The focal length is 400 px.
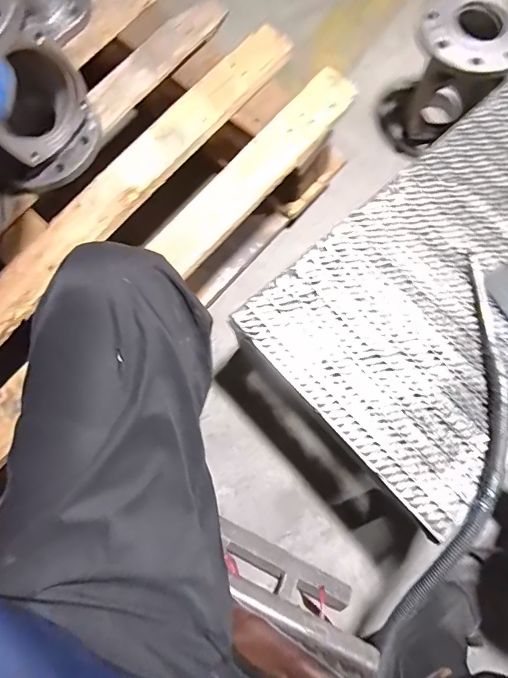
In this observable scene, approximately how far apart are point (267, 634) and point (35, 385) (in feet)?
1.195

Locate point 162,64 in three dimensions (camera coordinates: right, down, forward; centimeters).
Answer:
(-15.8, -47.8, 70.1)

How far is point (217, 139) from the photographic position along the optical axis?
0.684 meters

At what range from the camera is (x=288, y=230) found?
808 mm

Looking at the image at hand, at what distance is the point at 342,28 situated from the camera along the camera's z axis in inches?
33.50

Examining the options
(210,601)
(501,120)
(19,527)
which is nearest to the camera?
(19,527)

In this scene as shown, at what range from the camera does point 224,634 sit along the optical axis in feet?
1.291

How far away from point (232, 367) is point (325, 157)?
0.436m

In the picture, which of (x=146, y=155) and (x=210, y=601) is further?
(x=146, y=155)

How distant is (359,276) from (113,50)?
64.3 centimetres

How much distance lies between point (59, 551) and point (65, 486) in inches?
1.93

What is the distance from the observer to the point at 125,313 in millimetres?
327

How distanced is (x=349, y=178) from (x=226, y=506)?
68.6 centimetres

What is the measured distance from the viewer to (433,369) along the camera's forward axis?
1.742 feet

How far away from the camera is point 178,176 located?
2.228 feet

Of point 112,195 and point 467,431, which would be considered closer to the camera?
point 467,431

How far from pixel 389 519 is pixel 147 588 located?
471 mm

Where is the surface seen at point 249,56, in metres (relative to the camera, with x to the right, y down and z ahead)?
(-0.007, -0.486, 0.684)

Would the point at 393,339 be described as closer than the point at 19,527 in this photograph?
No

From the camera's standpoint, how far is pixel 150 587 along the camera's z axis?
0.354 m

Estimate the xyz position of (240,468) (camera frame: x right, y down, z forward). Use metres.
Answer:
(-0.023, 0.225, 0.701)

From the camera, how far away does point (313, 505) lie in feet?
2.263

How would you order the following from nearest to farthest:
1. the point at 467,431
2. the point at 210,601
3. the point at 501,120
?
the point at 210,601, the point at 467,431, the point at 501,120
